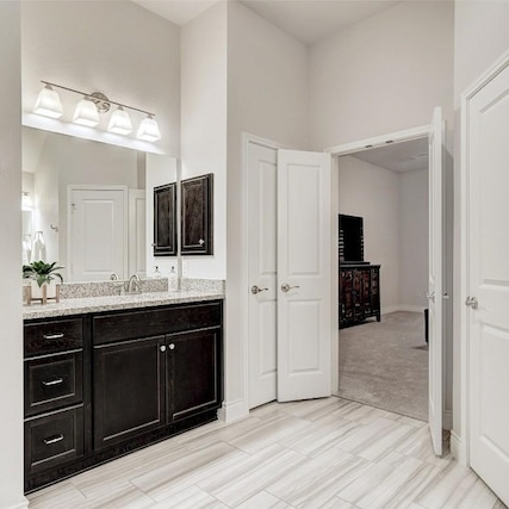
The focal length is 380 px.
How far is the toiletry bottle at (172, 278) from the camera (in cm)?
318.9
